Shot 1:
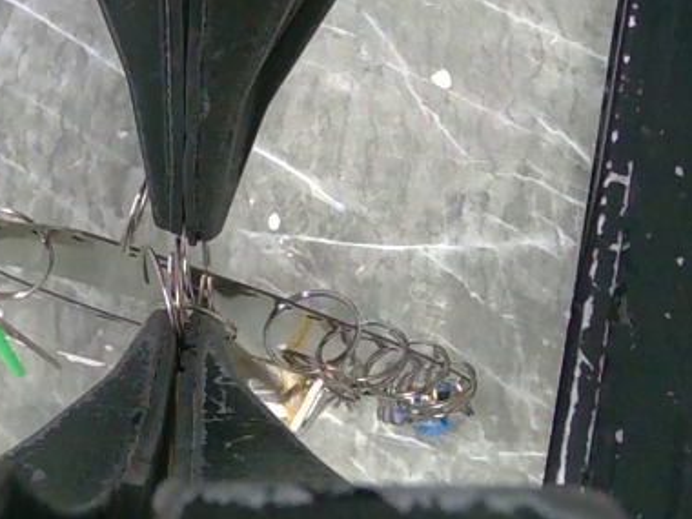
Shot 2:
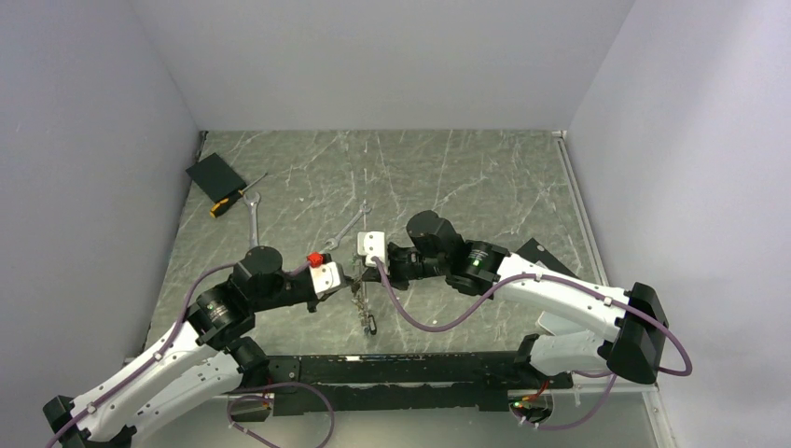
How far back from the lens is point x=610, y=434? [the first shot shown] around 0.331 metres
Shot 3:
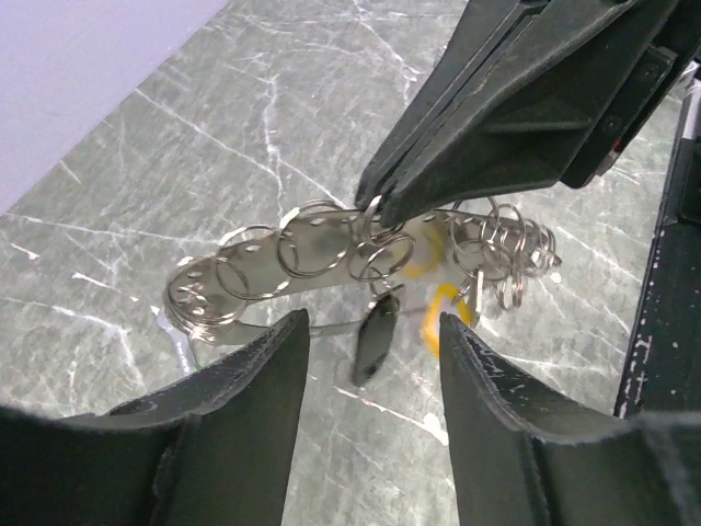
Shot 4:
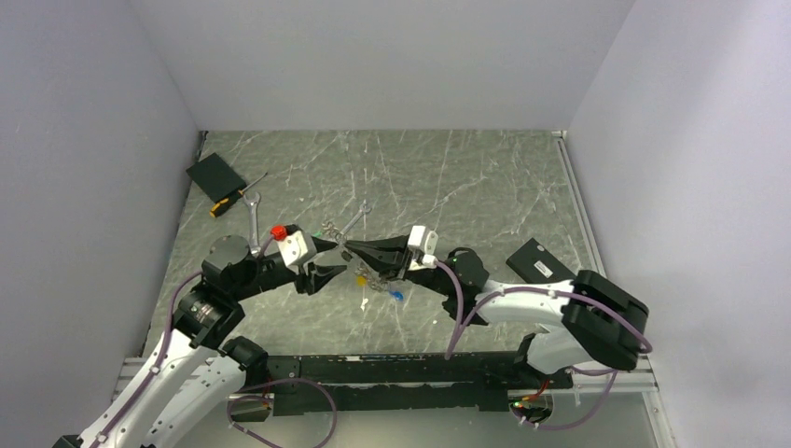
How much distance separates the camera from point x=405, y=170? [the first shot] around 0.373 metres
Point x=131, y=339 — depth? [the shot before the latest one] around 0.477 metres
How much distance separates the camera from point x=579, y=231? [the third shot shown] around 0.443 metres
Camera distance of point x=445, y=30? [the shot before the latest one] around 0.659 metres
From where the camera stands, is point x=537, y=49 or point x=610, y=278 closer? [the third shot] point x=537, y=49
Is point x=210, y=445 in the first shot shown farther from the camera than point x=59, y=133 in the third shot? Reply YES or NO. NO
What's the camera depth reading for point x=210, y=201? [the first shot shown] around 0.140 metres
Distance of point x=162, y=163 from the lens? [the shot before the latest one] around 0.612 metres
